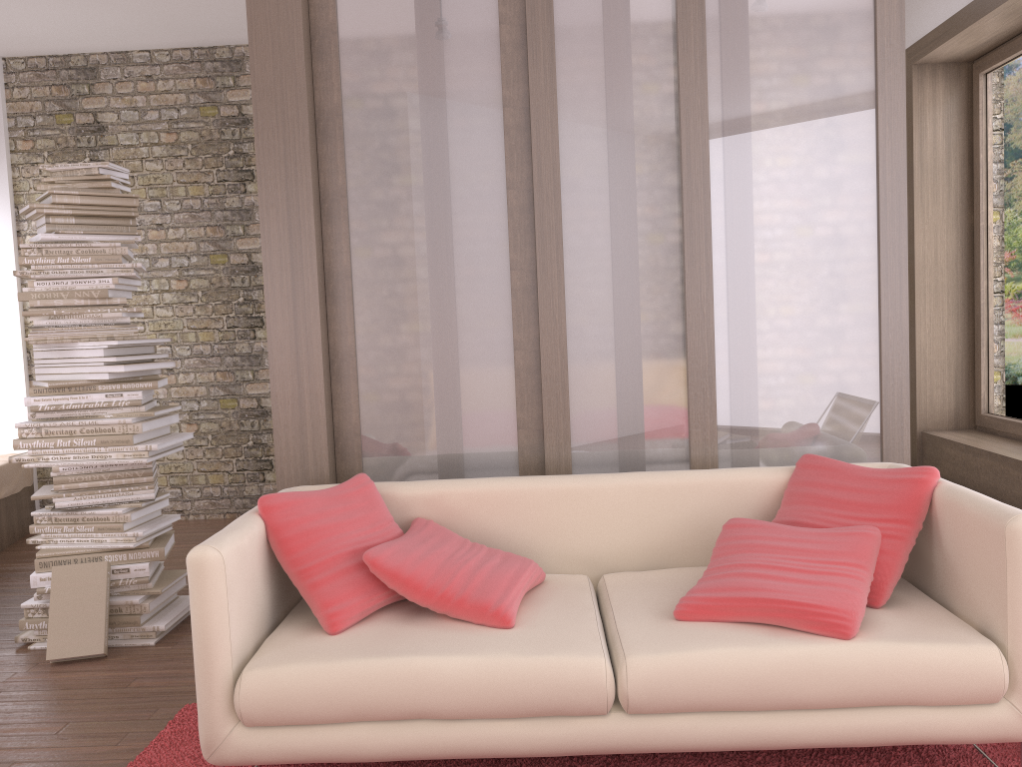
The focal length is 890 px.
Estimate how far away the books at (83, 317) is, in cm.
397.5
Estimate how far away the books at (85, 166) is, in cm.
394.0
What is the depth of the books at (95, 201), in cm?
394.6
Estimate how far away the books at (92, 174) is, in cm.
394.6
